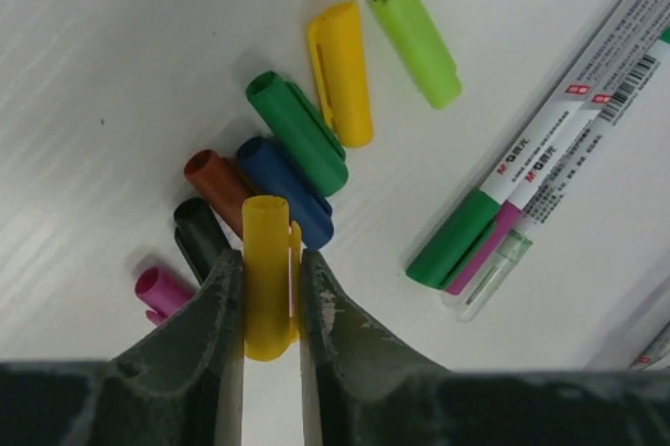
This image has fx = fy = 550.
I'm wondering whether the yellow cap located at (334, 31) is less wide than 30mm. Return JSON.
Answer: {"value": true}
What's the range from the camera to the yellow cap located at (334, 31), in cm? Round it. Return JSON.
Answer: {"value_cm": 15}
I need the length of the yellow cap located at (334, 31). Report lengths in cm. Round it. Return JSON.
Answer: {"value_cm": 4}
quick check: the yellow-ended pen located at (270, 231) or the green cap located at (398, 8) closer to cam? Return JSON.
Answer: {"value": "yellow-ended pen"}
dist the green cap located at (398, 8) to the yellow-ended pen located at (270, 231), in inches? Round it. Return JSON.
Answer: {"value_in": 3}
